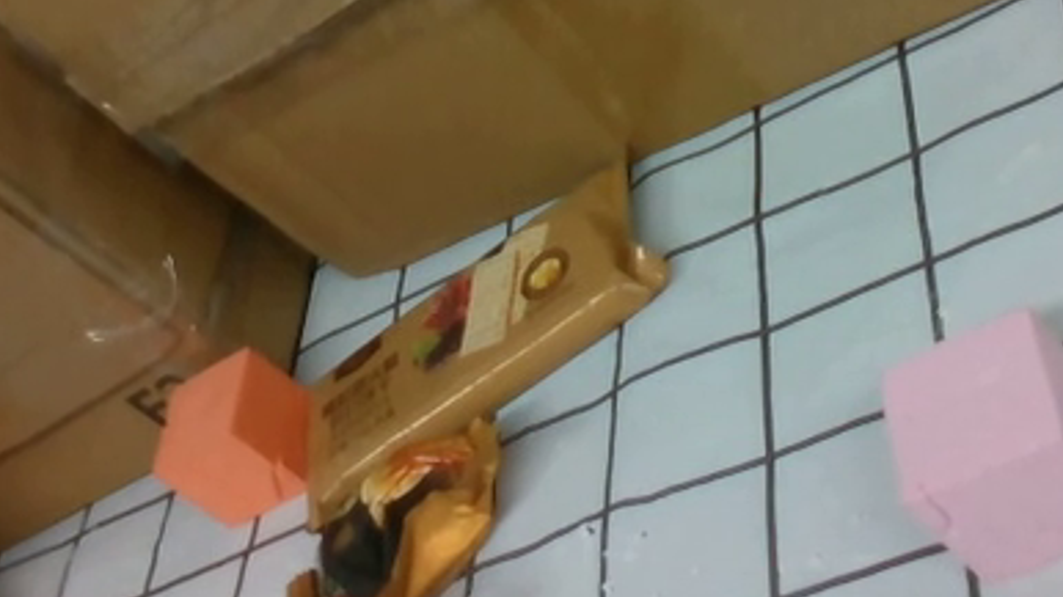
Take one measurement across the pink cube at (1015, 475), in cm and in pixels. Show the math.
Actual size ~ 5.0 cm
Edges: (959, 334), (1050, 561)
Size in pixels = sqrt((1050 - 959)**2 + (561 - 334)**2) = 245 px
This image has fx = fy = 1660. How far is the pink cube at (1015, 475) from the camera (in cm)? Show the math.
Depth = focal length * actual size / size in pixels = 1660 * 5.0 / 245 = 33.9 cm
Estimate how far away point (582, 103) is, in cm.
50.0
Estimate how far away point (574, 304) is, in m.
0.47
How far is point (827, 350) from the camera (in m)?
0.42
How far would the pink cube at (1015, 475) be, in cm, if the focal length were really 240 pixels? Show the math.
Depth = focal length * actual size / size in pixels = 240 * 5.0 / 245 = 4.9 cm
